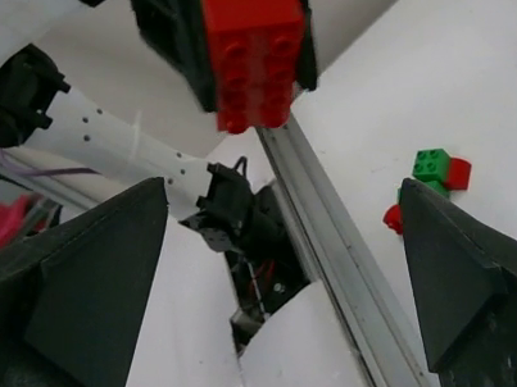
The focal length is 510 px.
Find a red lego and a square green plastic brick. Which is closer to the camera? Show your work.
Red lego: pixel (254, 24), depth ~ 16.8 cm
Square green plastic brick: pixel (431, 167), depth ~ 53.8 cm
Depths: 16.8 < 53.8
Closer to the camera: red lego
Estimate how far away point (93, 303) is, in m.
0.10
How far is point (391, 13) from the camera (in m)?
0.82
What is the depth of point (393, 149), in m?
0.64
